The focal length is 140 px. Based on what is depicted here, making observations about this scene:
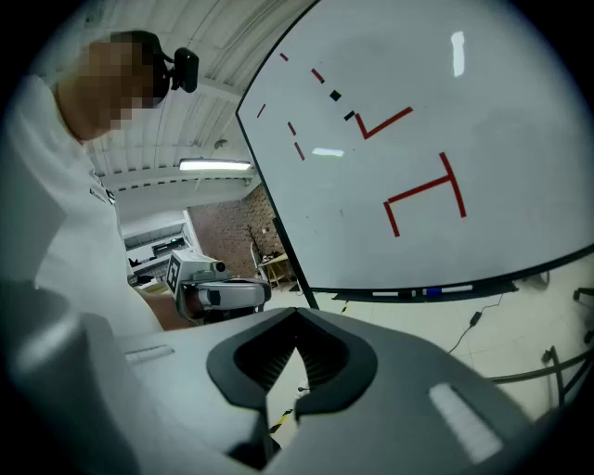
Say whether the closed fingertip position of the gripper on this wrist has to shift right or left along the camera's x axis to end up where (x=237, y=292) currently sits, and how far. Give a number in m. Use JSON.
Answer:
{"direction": "left", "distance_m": 0.066}

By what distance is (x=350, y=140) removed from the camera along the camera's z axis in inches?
10.53

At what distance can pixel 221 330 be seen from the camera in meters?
0.061

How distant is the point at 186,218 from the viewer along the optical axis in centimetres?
151.9

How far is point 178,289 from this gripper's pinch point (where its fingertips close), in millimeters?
173

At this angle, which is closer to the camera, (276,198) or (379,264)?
(379,264)

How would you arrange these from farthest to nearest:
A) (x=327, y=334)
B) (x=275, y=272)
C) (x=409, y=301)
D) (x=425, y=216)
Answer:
(x=275, y=272), (x=409, y=301), (x=425, y=216), (x=327, y=334)

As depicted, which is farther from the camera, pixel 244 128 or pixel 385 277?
pixel 244 128

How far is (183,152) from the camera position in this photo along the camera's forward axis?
1.449 meters

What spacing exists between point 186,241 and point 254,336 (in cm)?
236.9

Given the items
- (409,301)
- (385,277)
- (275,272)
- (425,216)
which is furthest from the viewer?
(275,272)

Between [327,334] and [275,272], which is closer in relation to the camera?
[327,334]

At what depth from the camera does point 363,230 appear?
1.053ft

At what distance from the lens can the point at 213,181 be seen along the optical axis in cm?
233.9

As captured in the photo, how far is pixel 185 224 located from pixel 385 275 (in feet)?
7.196

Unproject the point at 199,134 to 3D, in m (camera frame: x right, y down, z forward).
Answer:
(-1.287, -1.328, 1.358)

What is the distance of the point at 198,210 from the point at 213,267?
520.9 centimetres

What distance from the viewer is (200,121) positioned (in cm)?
120.0

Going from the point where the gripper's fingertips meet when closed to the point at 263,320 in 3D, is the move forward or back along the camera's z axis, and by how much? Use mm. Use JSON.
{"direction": "back", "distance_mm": 25}

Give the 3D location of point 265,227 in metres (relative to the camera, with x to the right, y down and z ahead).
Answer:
(-0.664, -0.187, 2.857)

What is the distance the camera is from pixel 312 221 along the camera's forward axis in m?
0.422

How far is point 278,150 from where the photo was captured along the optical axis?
1.371 ft

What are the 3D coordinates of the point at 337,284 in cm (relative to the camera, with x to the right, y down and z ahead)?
(12.8, 15.5, 43.3)

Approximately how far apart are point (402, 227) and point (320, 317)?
0.276 meters

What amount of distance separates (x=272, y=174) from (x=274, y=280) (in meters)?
2.593

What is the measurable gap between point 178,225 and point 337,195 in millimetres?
2097

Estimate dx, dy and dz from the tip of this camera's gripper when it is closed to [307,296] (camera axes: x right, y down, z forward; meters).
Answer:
(0.047, 0.190, 0.438)
